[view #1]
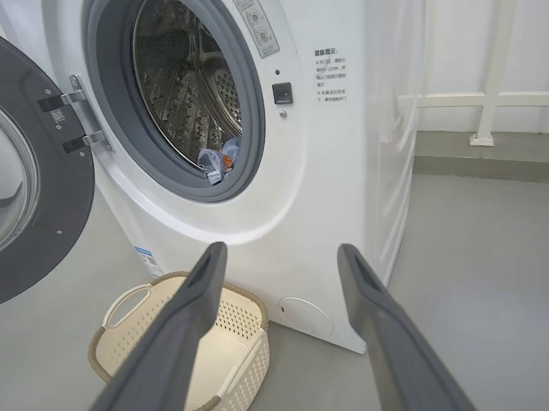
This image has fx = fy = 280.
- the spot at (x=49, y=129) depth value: 44.5 centimetres.
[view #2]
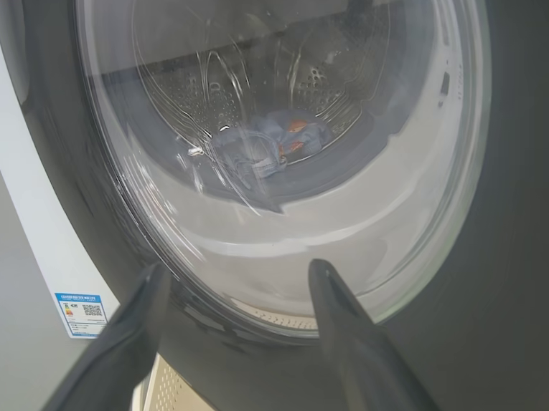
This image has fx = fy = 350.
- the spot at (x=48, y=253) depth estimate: 43.8 centimetres.
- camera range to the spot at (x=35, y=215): 40.4 centimetres.
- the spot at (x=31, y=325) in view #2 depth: 56.6 centimetres.
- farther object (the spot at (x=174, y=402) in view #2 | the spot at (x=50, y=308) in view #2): The spot at (x=50, y=308) in view #2.
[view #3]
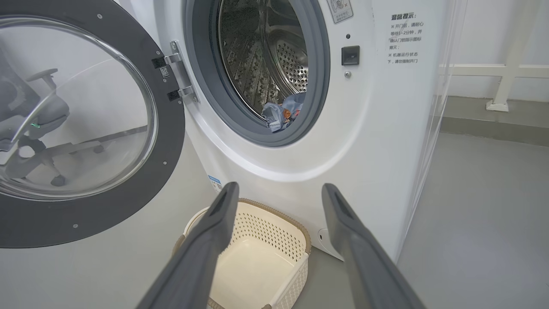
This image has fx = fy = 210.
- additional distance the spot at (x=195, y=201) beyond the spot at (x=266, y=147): 30.9 centimetres.
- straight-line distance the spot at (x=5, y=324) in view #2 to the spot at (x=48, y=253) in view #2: 24.8 centimetres.
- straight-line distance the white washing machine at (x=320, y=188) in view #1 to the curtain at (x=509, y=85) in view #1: 89.7 centimetres.
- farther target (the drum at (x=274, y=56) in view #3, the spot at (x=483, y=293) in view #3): The drum at (x=274, y=56) in view #3.
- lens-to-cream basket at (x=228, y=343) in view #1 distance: 55.5 centimetres.
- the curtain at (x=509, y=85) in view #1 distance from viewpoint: 82.0 centimetres.
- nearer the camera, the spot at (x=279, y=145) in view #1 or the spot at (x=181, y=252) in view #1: The spot at (x=279, y=145) in view #1.
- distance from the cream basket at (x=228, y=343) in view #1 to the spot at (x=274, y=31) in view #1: 53.3 centimetres.
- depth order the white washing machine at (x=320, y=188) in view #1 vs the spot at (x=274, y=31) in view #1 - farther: The white washing machine at (x=320, y=188) in view #1.
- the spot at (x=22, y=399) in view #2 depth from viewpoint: 47.1 centimetres.
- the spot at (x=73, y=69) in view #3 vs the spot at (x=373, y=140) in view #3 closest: The spot at (x=373, y=140) in view #3.
